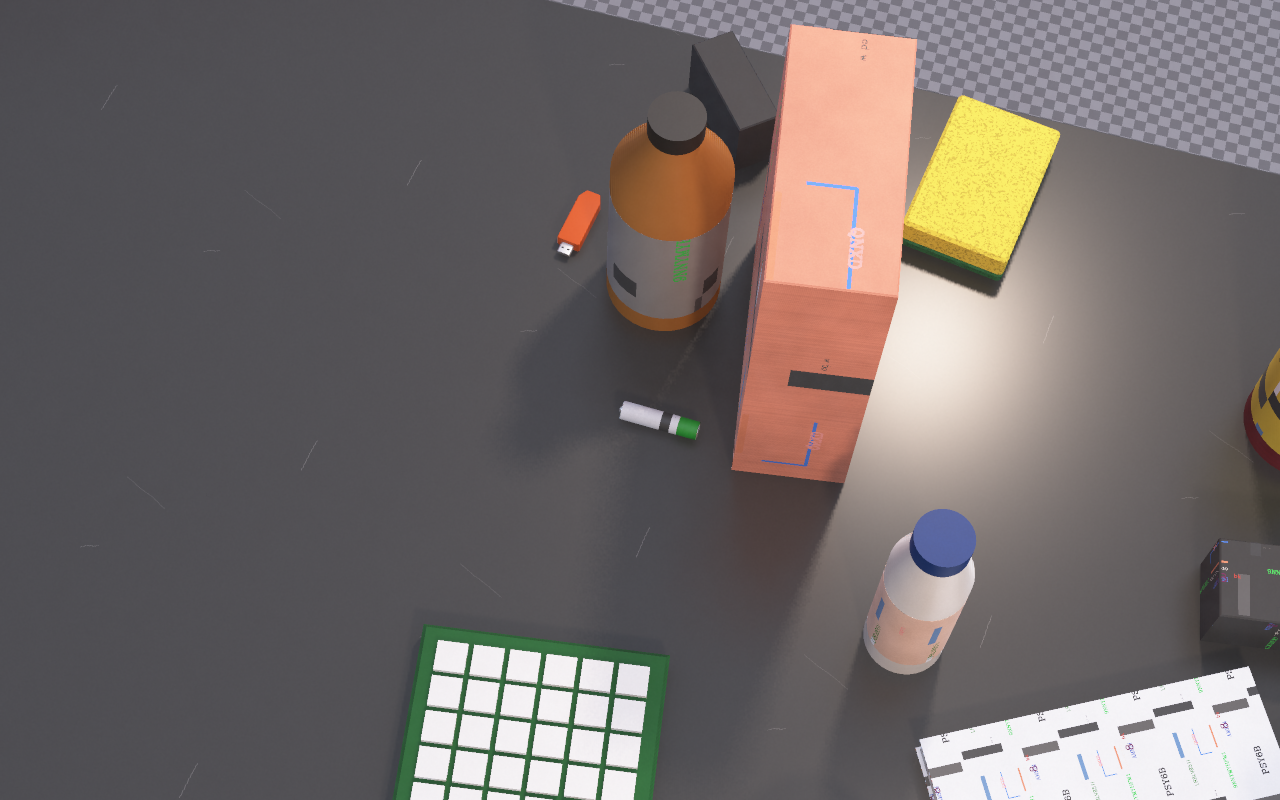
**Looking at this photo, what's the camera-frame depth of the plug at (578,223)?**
48.5 inches

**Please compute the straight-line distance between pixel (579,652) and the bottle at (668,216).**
9.1 inches

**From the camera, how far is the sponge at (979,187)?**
48.5 inches

